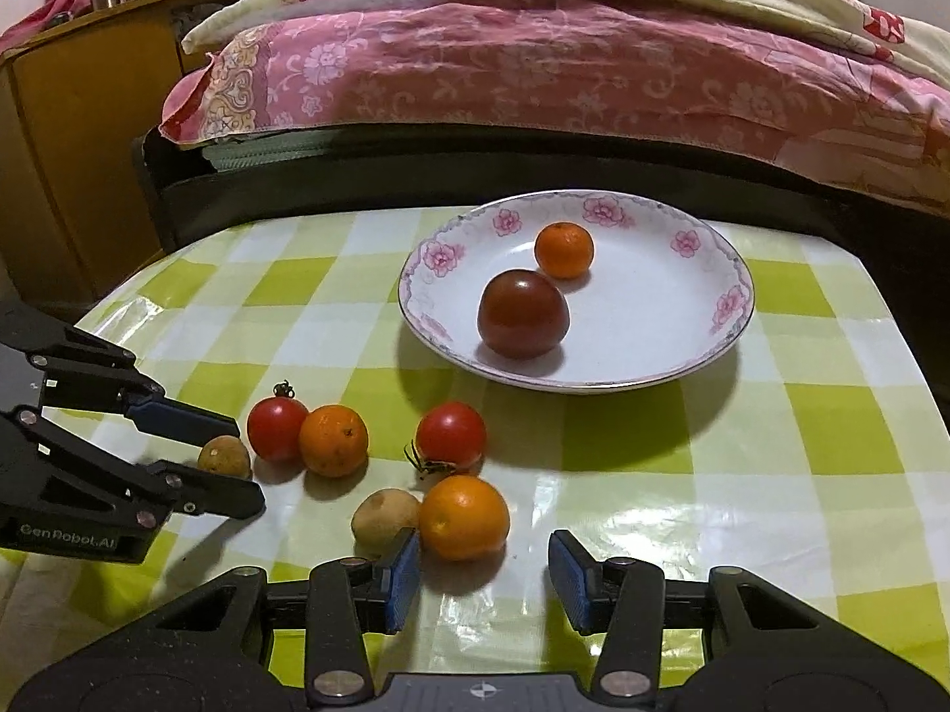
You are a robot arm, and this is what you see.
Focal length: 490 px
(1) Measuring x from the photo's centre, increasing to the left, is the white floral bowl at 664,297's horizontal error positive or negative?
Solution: negative
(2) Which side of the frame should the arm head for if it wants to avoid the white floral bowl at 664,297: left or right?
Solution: left
